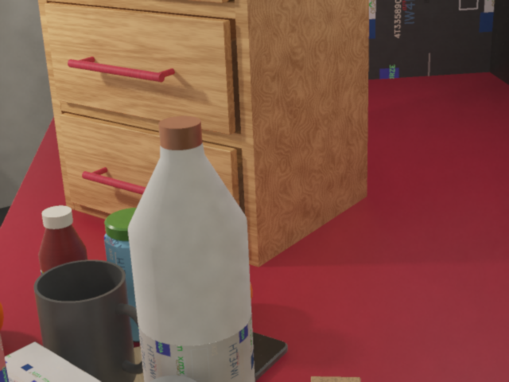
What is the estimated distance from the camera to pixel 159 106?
104.3cm

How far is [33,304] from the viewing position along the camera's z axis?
0.98 metres

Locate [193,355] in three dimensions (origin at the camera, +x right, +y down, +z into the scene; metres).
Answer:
(-0.044, 0.120, 0.601)

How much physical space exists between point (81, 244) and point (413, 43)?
3.945 ft

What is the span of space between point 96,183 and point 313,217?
1.026 feet

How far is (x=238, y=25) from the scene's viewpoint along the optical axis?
93.9cm

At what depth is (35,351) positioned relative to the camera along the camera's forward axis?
74.8 cm

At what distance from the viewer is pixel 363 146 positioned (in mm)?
1205

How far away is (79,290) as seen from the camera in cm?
84.1

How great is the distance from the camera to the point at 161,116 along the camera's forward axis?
1.05 metres

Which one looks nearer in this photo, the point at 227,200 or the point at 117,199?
the point at 227,200

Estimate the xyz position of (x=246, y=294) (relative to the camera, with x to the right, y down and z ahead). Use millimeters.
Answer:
(-6, 78, 616)

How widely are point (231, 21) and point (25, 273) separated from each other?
19.90 inches

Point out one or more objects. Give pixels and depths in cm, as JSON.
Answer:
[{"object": "mug", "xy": [88, 321], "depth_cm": 76.2}]

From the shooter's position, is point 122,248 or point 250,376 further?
point 122,248

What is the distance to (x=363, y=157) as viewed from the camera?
1214 millimetres

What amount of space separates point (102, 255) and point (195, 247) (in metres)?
0.55

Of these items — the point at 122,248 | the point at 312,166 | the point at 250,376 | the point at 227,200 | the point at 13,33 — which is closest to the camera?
the point at 227,200
